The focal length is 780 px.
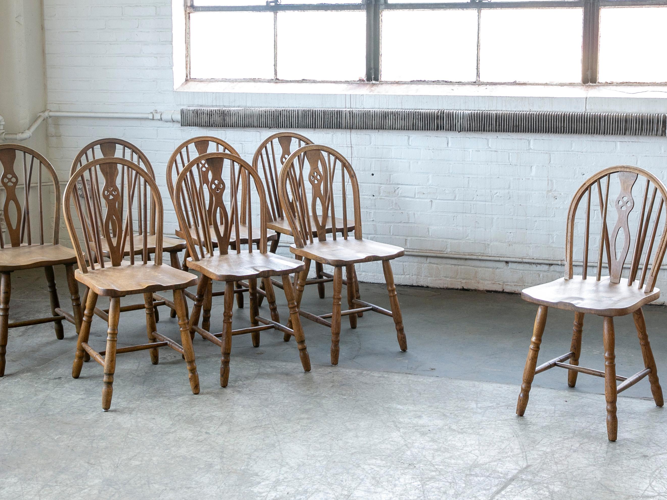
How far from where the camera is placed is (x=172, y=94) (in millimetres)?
4665

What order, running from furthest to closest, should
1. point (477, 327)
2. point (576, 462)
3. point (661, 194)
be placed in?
point (477, 327), point (661, 194), point (576, 462)

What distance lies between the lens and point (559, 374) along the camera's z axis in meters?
3.15

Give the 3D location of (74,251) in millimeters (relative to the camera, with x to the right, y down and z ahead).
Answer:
(-1115, 8, 3340)

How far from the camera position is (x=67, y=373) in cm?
312

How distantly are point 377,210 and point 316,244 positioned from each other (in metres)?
1.04

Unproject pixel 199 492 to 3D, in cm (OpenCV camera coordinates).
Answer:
(-39, 70, 224)

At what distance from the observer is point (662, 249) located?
265 cm

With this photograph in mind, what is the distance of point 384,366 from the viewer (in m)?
3.22

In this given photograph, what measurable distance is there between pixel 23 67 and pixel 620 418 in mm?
3872

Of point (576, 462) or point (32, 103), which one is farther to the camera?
point (32, 103)

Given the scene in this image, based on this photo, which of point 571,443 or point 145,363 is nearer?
point 571,443

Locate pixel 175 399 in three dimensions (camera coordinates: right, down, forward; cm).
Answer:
(-58, 55, 287)

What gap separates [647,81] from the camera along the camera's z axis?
4202mm

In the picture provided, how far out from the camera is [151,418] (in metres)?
2.71

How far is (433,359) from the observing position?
3.30 m

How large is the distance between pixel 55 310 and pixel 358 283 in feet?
4.94

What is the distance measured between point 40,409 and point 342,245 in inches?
56.1

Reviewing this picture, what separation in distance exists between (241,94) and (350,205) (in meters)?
0.92

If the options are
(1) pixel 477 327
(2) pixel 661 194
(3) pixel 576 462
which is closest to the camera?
(3) pixel 576 462

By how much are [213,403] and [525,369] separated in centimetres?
112

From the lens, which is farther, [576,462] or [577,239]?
[577,239]

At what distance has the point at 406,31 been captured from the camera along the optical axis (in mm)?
4493
